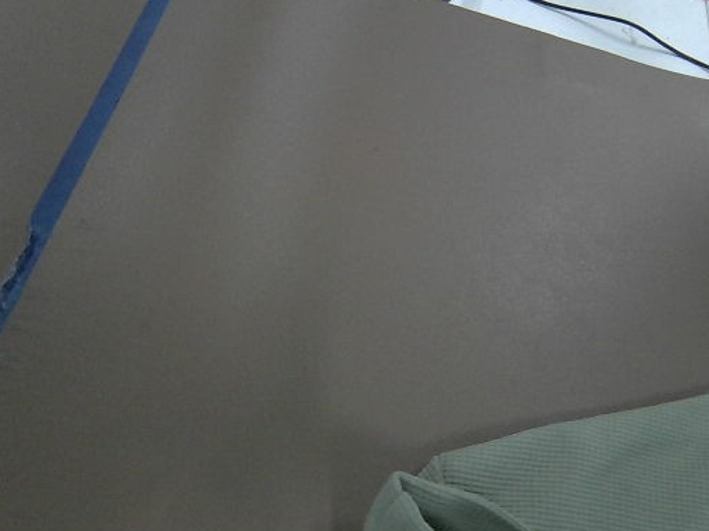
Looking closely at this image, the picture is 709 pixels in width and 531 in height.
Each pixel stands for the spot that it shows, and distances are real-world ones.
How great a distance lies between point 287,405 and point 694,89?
0.984ft

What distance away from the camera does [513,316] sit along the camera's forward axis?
0.903 feet

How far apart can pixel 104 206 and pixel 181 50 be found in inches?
3.61

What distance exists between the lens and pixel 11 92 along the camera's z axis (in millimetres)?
281

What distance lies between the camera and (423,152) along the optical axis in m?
0.308

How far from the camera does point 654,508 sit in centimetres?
24.5

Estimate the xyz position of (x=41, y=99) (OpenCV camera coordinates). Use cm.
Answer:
(-13.4, -7.1, 28.2)

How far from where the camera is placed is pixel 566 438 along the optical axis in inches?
9.92

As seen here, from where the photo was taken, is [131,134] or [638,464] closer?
[638,464]

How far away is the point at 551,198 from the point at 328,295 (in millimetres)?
124

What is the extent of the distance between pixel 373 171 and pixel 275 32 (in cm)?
9.3

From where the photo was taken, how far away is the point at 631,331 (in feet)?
0.926

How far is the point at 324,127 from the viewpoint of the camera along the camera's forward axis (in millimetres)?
304

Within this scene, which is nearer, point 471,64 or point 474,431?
point 474,431

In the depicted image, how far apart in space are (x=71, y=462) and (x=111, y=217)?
9.5cm

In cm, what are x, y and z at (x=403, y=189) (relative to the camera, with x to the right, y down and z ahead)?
(2.3, -3.5, 29.6)

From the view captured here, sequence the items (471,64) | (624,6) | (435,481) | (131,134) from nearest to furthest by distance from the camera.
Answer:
(435,481) < (131,134) < (471,64) < (624,6)

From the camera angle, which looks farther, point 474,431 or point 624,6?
point 624,6

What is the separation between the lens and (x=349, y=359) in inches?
9.94

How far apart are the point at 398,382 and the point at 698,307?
0.502 ft

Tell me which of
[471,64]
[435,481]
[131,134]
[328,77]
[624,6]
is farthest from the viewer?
[624,6]

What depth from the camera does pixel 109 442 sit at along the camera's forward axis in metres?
0.223

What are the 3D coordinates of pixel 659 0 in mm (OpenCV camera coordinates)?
(283, -246, 584)
